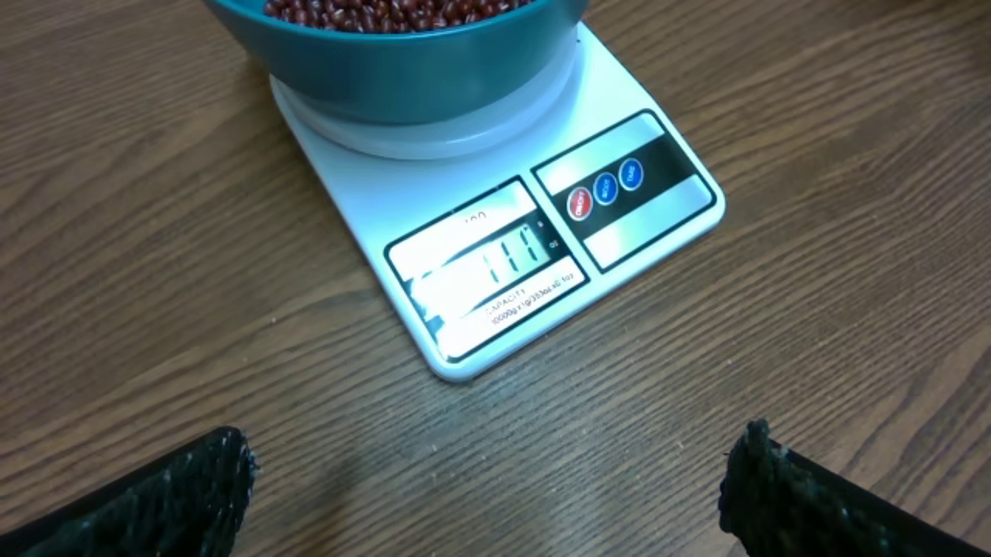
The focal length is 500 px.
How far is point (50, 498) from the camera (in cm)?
18.6
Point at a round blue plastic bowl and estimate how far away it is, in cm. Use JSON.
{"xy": [414, 78], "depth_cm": 15.9}
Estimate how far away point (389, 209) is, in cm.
21.1
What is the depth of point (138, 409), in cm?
19.9
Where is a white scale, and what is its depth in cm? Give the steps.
Pixel: (517, 203)
Endpoints: (356, 238), (629, 74)
Size in the image = sqrt((629 - 356)^2 + (238 - 74)^2) = 318 px
Physical size: about 14.9 cm
Distance from the camera = focal length * physical size / size in the image = 500 * 14.9 / 318 = 23.4 cm
